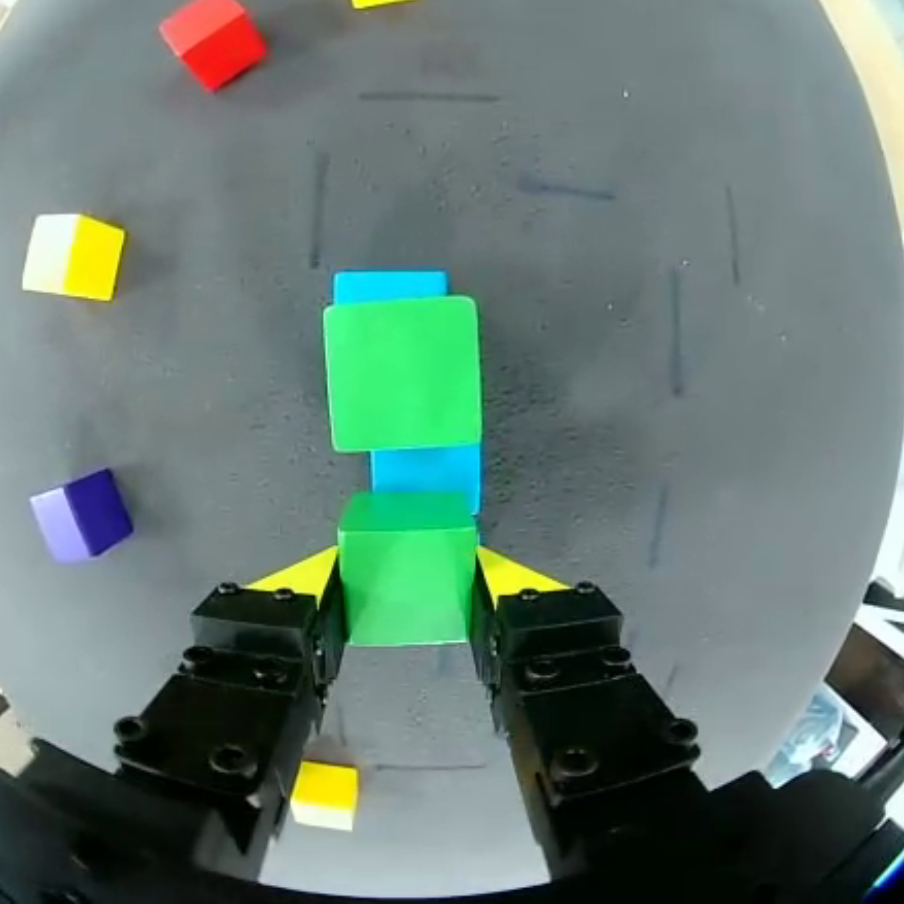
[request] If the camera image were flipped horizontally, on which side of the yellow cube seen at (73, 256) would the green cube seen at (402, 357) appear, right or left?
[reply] Left
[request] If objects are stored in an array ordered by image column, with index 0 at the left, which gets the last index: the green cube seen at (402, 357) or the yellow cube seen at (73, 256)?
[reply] The green cube
